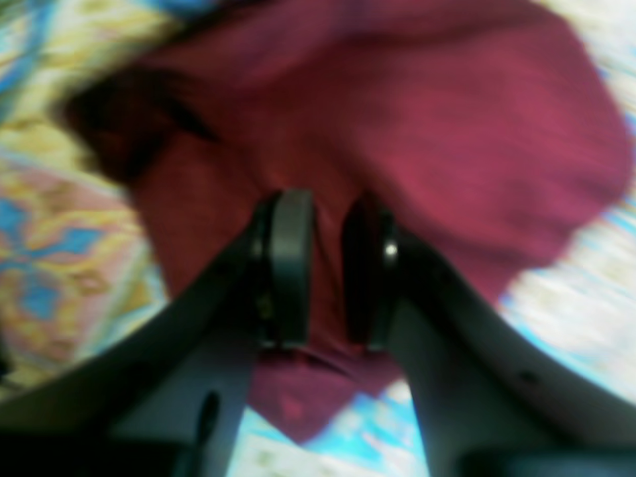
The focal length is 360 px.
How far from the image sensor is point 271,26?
0.181m

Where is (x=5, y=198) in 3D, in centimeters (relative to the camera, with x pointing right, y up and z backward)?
(-14.7, 1.9, -17.4)

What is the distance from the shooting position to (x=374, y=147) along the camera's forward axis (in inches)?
6.86

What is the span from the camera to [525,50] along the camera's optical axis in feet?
0.624

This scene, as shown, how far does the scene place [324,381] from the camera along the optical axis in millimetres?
185

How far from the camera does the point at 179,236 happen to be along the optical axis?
17.4 cm

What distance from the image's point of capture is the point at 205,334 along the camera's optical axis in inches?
2.56

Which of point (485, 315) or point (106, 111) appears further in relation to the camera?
point (106, 111)

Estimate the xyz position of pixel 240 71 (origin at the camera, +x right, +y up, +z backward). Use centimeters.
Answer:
(-3.7, 7.9, -17.3)

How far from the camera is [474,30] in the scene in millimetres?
188

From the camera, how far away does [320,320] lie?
0.599 ft

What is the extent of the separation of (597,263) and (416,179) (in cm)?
12.1

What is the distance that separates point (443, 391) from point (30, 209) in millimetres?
197

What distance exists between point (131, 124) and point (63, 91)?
0.034 m

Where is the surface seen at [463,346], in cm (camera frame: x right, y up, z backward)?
(2.5, -1.8, -6.1)

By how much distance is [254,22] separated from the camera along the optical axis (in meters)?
0.183

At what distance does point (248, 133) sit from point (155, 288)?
0.088m

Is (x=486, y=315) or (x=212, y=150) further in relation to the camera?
(x=212, y=150)

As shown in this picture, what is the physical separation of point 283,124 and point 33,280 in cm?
14.0

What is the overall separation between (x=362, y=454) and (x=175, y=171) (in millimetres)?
170

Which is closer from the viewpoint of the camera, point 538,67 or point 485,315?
point 485,315
